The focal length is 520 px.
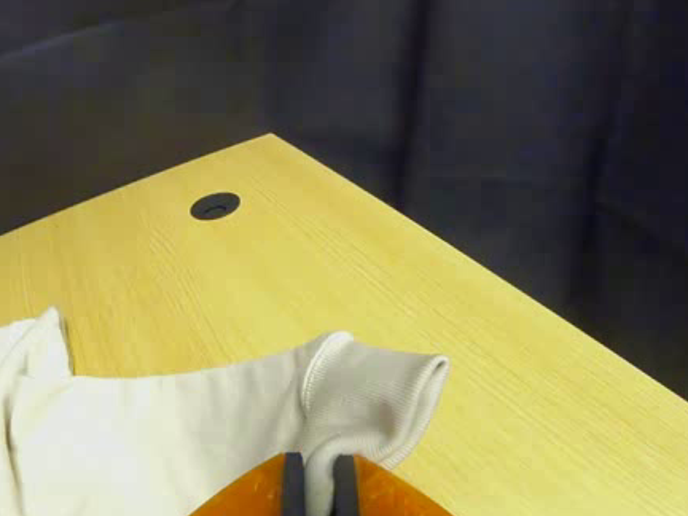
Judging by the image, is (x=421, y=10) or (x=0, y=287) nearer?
(x=0, y=287)

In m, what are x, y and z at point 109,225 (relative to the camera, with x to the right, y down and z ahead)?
(-0.262, -0.040, 0.531)

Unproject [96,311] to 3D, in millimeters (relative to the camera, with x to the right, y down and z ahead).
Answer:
(-214, 55, 408)

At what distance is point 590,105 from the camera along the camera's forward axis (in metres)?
0.596

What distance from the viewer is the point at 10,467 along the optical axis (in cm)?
25.4

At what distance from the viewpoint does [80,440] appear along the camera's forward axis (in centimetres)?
28.5

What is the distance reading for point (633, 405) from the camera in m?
0.281

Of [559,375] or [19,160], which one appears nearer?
[559,375]

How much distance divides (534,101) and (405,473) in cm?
57.0

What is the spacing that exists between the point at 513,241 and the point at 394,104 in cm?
29.6

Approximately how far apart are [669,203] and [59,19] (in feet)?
2.441

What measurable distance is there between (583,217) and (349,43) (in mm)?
429

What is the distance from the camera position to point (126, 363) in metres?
0.354

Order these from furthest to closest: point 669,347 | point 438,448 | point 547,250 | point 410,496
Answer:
point 547,250 > point 669,347 > point 438,448 > point 410,496

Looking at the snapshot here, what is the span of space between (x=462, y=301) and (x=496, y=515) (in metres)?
0.189

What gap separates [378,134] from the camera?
29.34 inches

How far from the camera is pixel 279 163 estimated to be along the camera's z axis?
62.3 centimetres

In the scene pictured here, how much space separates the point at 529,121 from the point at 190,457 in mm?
616

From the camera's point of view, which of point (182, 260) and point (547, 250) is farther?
point (547, 250)

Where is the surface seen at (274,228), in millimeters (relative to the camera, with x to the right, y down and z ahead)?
(-68, -32, 498)

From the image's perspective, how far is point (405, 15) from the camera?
2.129 ft

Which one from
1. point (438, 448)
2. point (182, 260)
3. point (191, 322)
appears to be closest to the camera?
point (438, 448)

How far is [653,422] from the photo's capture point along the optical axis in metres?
0.268
